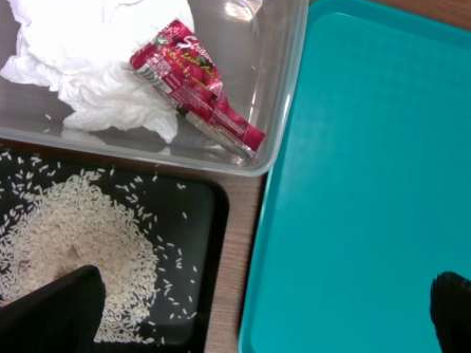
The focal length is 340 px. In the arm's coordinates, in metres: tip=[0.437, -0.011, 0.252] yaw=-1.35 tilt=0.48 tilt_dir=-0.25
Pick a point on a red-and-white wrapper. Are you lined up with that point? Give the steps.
Red-and-white wrapper: pixel (173, 62)
Spot straight below the gripper: (209, 188)
Offset right in the picture ~ -0.033 m
Offset up in the picture ~ 0.113 m
Picture right, in the arm's axes = (cos(yaw), sin(yaw)) = (cos(-1.35), sin(-1.35)) = (0.219, -0.976)
Picture up, in the arm's axes = (-sin(yaw), cos(yaw)) = (0.976, 0.219)
Move = offset right * picture right + offset up * picture up = -0.033 * (0.219, -0.976) + 0.113 * (0.976, 0.219) = (0.103, 0.057) m
New position = tip + move = (0.437, -0.011) + (0.103, 0.057) = (0.540, 0.046) m
Length of the move = sqrt(0.103**2 + 0.057**2) = 0.118 m
Lined up (within 0.02 m)? 0.118 >= 0.02, so no
